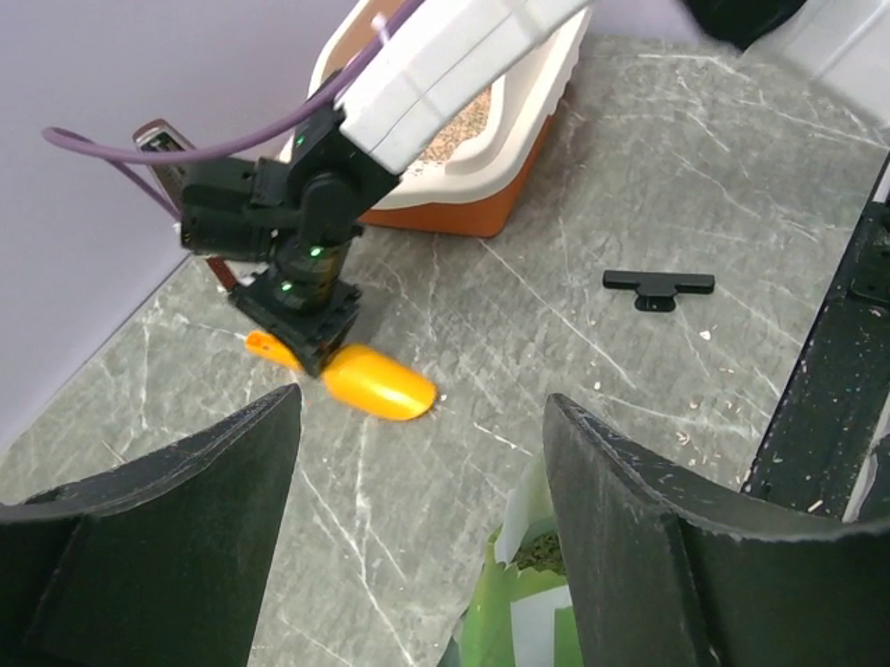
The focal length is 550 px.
- If a spotlight crossed the photo starting at the right edge, would it light the black clip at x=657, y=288 before or after lighting the centre? Format: JSON
- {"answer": "before"}
- When packing items in order from the camera's right side to its left side, would the gripper be packed before the black clip? Format: JSON
- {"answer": "no"}
